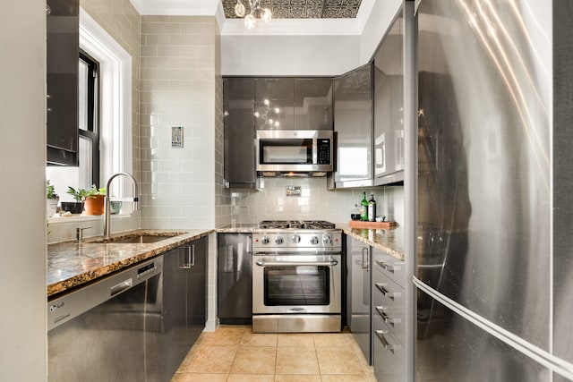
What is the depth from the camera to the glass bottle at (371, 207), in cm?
293.6
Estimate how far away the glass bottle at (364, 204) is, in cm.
302.6
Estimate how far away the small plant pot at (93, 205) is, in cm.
200.5
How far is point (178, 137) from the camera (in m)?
2.719
